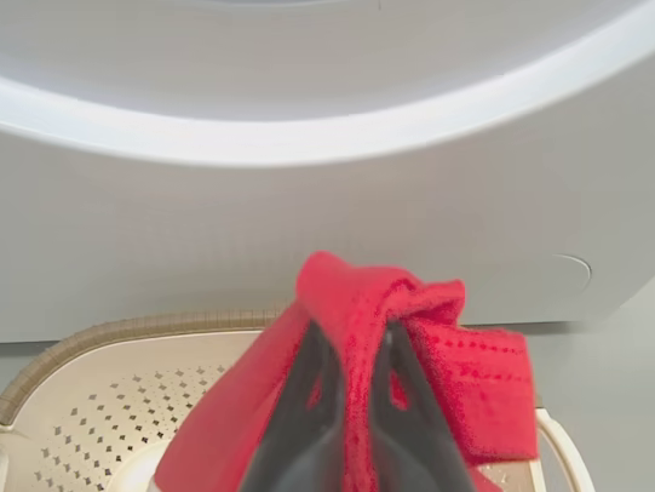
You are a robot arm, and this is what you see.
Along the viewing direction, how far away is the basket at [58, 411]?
Depth: 315 millimetres.
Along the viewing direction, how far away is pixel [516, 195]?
Depth: 324 millimetres.
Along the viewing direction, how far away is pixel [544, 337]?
Depth: 501 millimetres.
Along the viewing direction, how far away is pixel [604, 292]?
Depth: 445 millimetres.
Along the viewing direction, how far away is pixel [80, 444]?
Depth: 342 millimetres.
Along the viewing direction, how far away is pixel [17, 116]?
Depth: 252 millimetres.
